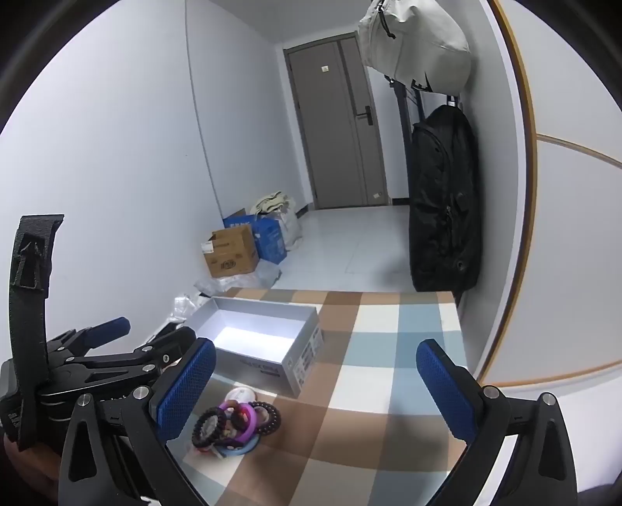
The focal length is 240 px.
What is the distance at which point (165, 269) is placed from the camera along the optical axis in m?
1.033

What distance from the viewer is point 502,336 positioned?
0.356 meters

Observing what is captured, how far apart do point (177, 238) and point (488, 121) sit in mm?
1319

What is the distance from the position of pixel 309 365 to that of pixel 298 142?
8.349 feet

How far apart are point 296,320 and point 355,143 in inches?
92.87

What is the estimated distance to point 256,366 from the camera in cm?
23.2

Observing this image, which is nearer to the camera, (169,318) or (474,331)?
(474,331)

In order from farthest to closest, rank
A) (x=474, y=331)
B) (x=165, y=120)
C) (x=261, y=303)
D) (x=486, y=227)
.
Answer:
(x=165, y=120)
(x=474, y=331)
(x=486, y=227)
(x=261, y=303)

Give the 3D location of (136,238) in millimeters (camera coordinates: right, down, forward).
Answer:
(-829, -148, 870)

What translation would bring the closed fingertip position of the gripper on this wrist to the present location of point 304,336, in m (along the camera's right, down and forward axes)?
(-0.015, 0.036, 0.130)

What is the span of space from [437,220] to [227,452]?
1.661 ft

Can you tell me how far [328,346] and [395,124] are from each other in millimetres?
2370

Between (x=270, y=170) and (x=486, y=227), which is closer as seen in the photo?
(x=486, y=227)

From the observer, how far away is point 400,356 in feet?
0.871

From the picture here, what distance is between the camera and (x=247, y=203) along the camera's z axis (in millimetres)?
1673

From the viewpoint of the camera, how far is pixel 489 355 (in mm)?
387

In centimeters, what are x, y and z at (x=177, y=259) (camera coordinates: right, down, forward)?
(-72.9, -6.1, 110.5)

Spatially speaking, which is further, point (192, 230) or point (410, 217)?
point (192, 230)

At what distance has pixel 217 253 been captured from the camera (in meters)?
1.193

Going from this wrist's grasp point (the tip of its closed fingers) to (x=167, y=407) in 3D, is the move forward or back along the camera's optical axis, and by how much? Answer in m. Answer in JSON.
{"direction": "back", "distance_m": 0.071}

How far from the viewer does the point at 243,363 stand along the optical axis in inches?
9.41

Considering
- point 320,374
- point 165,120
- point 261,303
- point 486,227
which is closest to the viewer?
point 320,374

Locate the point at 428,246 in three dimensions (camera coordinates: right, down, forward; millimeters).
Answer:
(242, -52, 481)

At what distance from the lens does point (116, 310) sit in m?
0.765

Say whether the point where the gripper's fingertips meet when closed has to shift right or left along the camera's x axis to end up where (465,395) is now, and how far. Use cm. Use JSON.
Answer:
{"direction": "right", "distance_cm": 4.9}

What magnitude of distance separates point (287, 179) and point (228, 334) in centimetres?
213.1

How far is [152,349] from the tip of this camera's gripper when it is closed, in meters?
0.098
